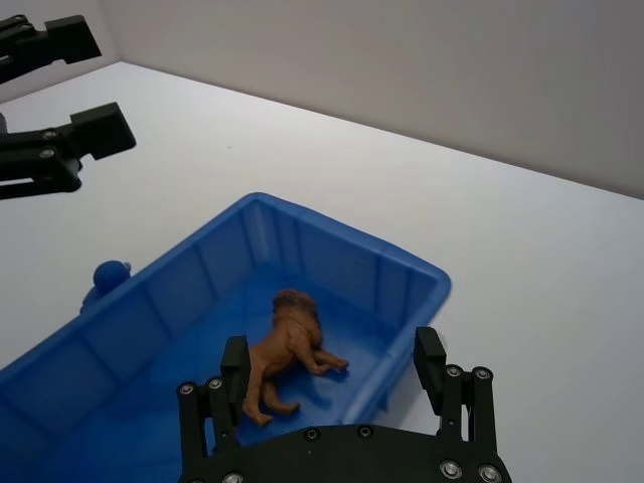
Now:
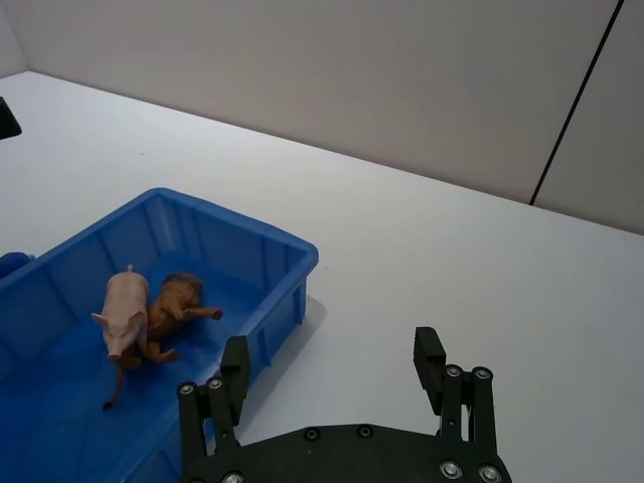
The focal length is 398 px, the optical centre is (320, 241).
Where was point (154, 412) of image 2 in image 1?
hidden
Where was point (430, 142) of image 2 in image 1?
[562, 133]
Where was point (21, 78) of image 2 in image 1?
[114, 70]
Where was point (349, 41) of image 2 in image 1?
[469, 14]
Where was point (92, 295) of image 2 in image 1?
[187, 310]
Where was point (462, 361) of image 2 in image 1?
[633, 426]
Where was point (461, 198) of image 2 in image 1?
[601, 202]
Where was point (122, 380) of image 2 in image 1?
hidden
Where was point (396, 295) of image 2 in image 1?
[532, 326]
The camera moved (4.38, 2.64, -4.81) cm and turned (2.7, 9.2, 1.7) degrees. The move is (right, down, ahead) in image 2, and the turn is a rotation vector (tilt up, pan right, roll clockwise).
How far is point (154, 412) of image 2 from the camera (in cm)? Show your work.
In image 1: hidden, so can't triangulate
Estimated depth ~ 28.0 cm
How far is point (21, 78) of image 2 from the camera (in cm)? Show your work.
In image 1: (114, 70)
Lens distortion: small
Corrected for the turn = (114, 70) rotated by (-2.7, -9.2, -1.7) degrees = (25, 83)
Parallax in y = 83 - 78 = 5 px, too small to triangulate
Estimated depth ~ 77.1 cm
